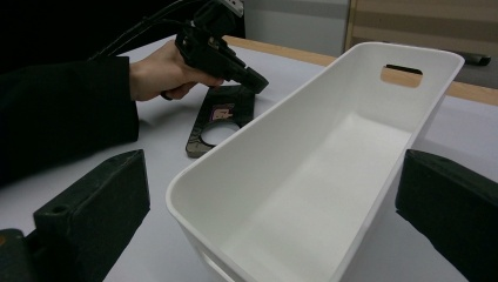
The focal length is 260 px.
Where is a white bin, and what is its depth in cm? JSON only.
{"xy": [274, 201], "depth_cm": 23.9}
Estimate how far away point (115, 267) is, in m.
0.206
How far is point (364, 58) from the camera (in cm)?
28.8
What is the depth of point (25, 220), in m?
0.253
